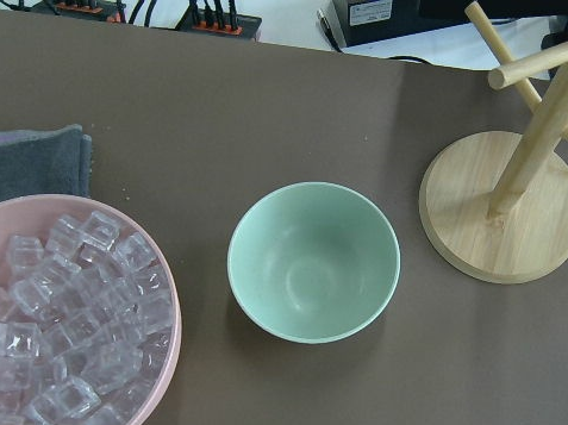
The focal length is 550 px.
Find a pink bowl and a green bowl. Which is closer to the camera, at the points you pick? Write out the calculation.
Pink bowl: at (29, 214), depth ≈ 40.7 cm
Green bowl: at (314, 255), depth ≈ 47.5 cm
Depths: 40.7 < 47.5
Closer to the camera: pink bowl
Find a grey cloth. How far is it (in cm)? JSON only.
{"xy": [20, 163], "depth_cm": 50.0}
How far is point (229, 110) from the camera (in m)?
0.535
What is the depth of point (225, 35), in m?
0.650
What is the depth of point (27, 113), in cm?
52.5
